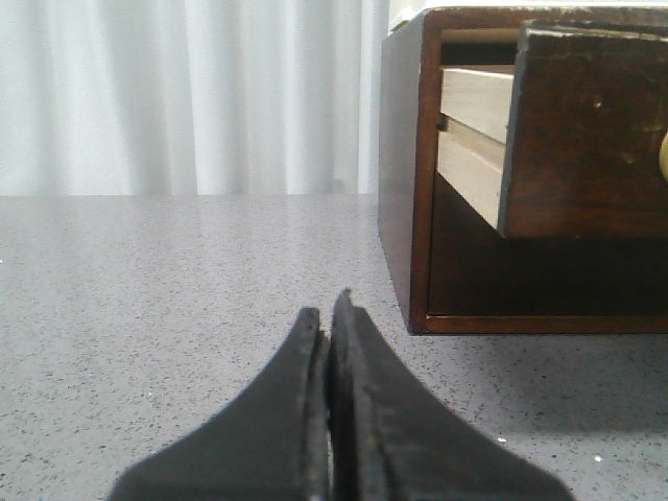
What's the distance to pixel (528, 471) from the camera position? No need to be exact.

0.06 meters

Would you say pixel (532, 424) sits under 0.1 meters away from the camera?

no

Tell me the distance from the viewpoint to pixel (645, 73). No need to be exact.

0.18 meters

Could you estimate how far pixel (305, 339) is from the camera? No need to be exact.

0.11 meters

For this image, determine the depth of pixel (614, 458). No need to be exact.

0.24 meters

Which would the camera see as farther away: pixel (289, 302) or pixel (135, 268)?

pixel (135, 268)

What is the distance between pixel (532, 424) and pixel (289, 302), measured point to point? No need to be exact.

0.20 meters

